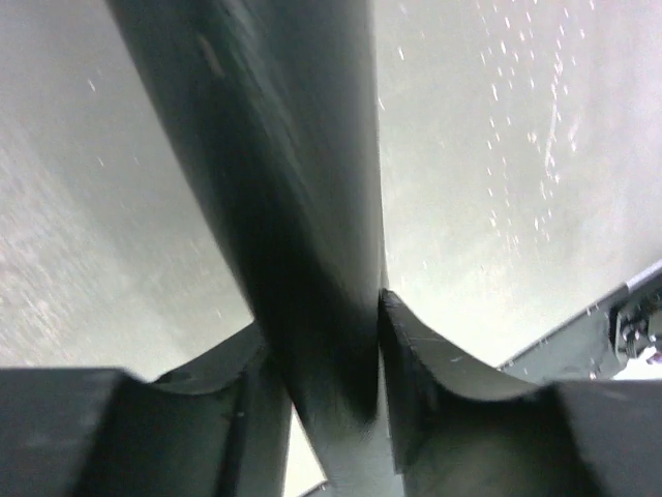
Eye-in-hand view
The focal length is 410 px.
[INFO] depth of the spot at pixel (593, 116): 26.2cm.
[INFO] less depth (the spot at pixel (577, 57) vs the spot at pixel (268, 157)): The spot at pixel (268, 157).
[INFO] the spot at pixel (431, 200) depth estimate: 23.2cm.
